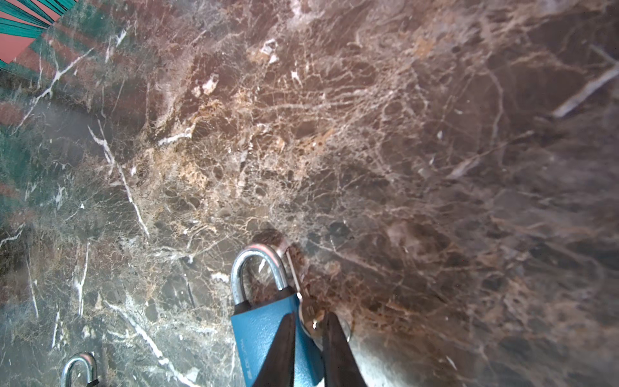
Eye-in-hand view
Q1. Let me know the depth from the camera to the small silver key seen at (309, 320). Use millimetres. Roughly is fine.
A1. 111 mm

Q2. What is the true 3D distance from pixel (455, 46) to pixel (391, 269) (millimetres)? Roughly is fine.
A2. 98 mm

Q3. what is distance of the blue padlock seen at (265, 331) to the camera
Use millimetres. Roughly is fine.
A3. 109 mm

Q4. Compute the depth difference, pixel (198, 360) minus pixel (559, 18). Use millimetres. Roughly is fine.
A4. 66 mm

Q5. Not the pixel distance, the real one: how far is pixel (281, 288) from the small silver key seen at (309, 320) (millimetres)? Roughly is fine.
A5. 20 mm

